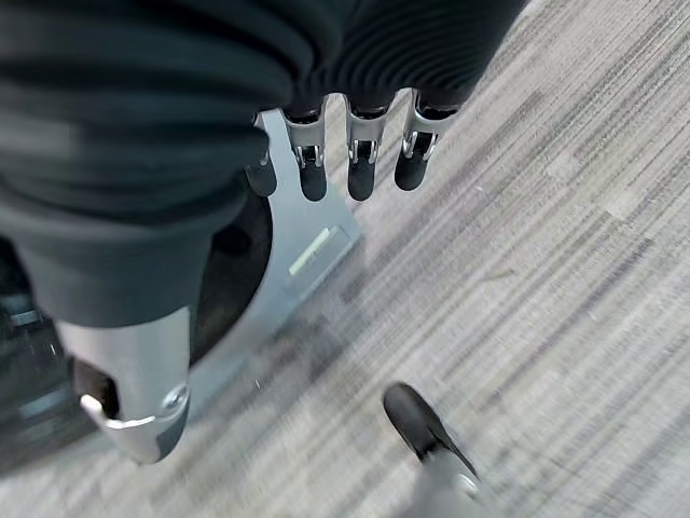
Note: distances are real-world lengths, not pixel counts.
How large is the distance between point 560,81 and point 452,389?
1.878 ft

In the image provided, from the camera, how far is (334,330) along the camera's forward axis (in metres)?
0.62

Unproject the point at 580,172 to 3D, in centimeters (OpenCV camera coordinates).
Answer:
(42.2, -17.3, 57.1)

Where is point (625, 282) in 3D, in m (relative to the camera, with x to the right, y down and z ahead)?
(0.464, 0.011, 0.531)

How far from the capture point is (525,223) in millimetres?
577

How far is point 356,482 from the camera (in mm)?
569

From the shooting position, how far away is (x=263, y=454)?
613mm

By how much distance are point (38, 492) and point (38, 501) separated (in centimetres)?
1.8

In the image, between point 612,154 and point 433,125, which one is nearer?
point 433,125

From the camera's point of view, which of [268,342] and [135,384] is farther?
[268,342]

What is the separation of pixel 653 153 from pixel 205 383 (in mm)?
809

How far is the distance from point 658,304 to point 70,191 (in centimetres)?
71.7

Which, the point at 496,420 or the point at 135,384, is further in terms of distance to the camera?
the point at 496,420

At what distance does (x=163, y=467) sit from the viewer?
661 millimetres

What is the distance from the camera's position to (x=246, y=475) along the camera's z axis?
0.61 metres

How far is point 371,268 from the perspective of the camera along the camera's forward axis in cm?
62.5

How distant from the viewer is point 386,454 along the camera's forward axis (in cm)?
56.6

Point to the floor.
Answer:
[561, 215]
